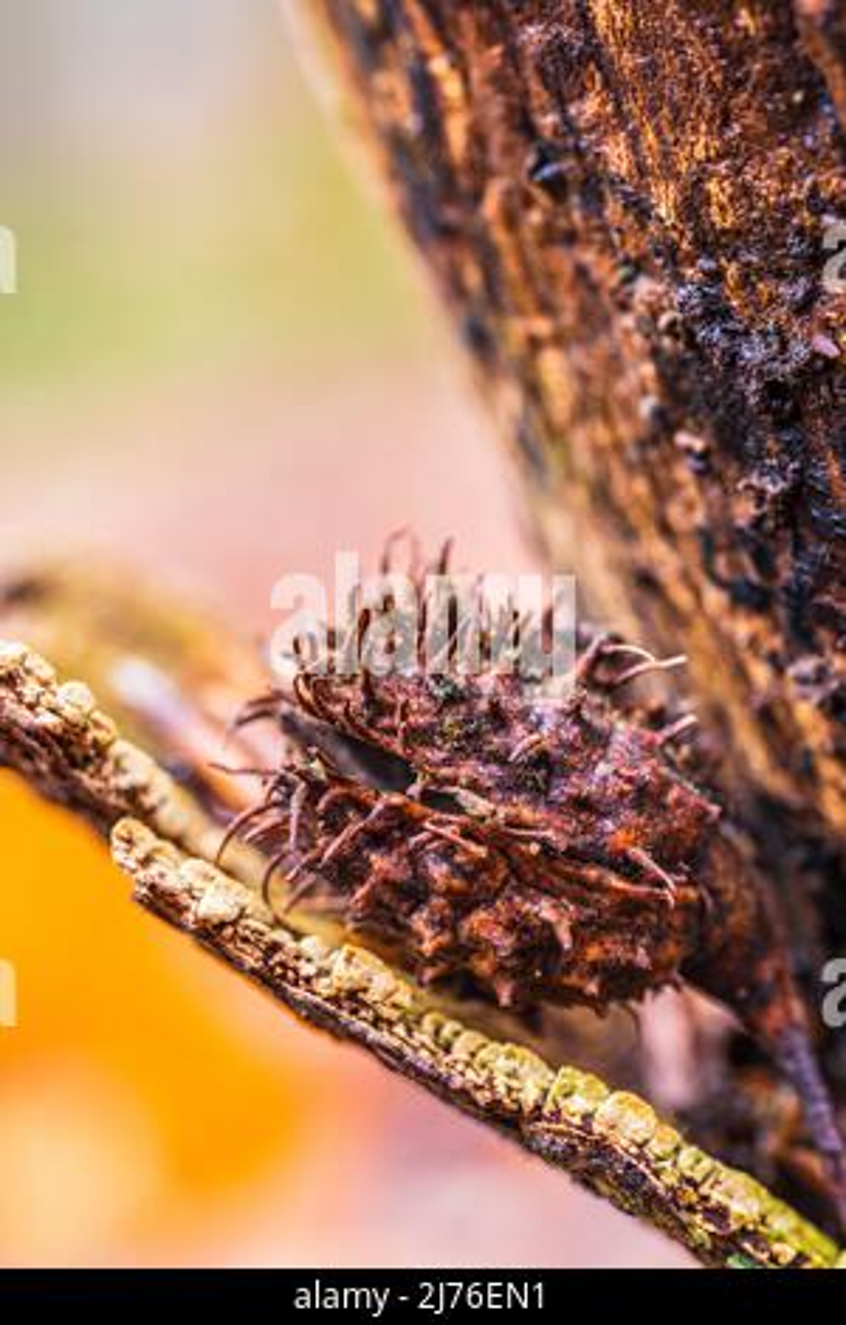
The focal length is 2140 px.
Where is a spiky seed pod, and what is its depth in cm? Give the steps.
Pixel: (477, 897)
Opposite edges: (258, 818), (675, 965)
Span in the image = √((675 - 258)² + (965 - 818)²) = 442 px
Actual span ≈ 2.0 cm
Depth = focal length × actual span / span in the image = 2140 × 2.0 / 442 = 9.7 cm
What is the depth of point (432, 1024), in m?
0.099
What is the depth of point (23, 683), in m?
0.098
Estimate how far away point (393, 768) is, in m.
0.099
